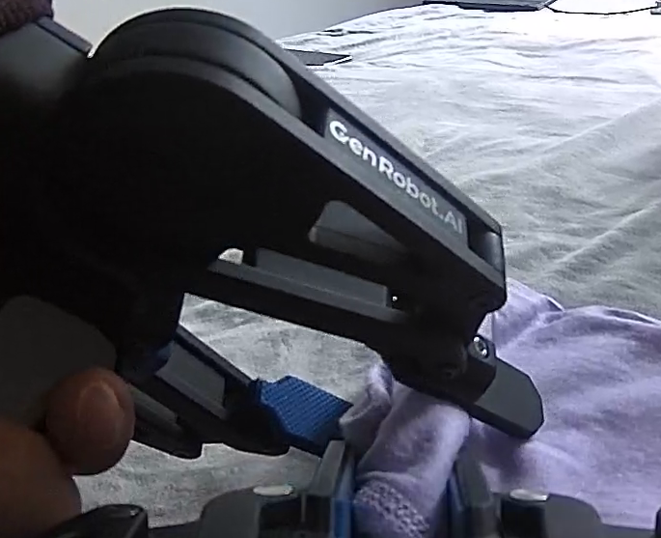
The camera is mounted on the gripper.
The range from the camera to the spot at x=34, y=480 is 10 cm.
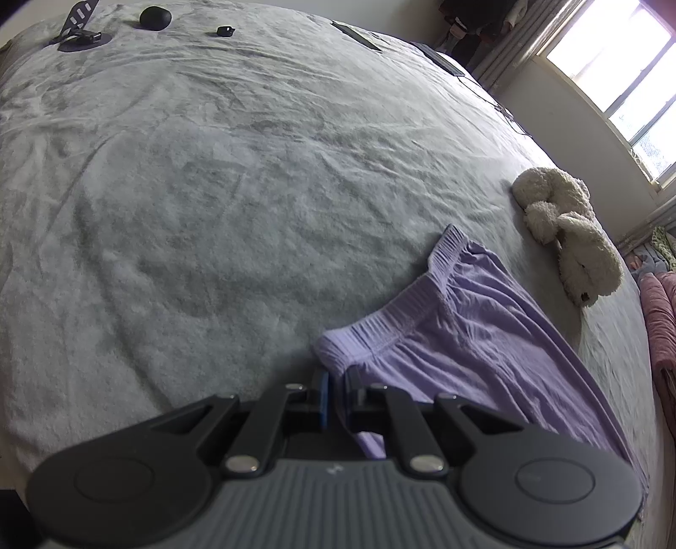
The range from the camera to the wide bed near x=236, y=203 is 21 cm.
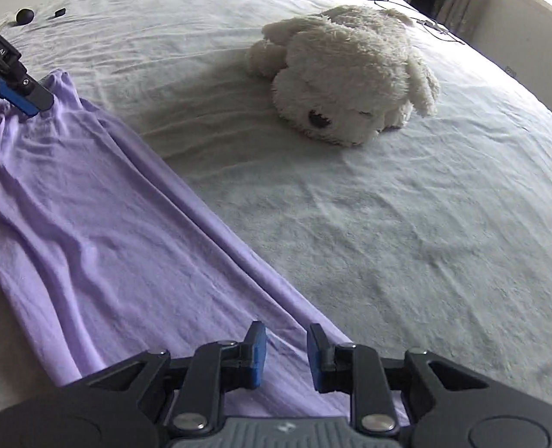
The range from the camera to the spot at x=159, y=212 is 22 cm.
